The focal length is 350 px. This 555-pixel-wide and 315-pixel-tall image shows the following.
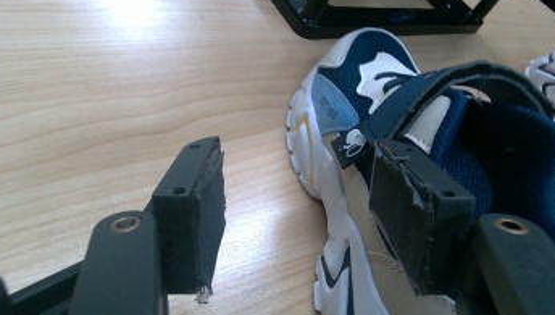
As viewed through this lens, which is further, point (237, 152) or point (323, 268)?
point (237, 152)

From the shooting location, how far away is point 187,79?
0.716 ft

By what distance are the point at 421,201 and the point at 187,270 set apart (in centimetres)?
5.5

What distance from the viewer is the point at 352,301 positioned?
14.1 centimetres

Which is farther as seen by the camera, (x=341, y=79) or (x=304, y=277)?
(x=341, y=79)

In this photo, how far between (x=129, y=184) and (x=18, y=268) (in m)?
0.05

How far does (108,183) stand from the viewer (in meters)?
0.16

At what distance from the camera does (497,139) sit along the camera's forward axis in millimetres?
144

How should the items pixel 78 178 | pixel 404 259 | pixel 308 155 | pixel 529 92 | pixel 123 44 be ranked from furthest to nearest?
pixel 123 44
pixel 308 155
pixel 78 178
pixel 529 92
pixel 404 259

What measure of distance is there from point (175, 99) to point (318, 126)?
8.5cm

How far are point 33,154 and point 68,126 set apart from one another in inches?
0.84

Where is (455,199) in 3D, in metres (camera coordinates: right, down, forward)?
(0.037, 0.009, 0.071)

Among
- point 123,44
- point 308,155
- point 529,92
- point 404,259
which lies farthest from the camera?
point 123,44

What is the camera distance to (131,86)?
0.658 feet

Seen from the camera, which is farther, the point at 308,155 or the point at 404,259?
the point at 308,155

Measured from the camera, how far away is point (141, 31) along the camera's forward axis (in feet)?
0.76

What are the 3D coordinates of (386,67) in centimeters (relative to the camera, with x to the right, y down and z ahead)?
(6.3, -5.2, 20.5)

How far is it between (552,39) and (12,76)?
2.069 ft

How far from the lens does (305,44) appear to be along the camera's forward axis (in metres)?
0.28

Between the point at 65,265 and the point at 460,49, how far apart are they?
40.5cm

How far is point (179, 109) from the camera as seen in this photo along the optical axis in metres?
0.20

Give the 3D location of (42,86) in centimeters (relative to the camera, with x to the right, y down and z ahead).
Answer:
(-12.2, -3.7, 18.1)

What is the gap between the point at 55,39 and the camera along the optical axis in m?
0.20
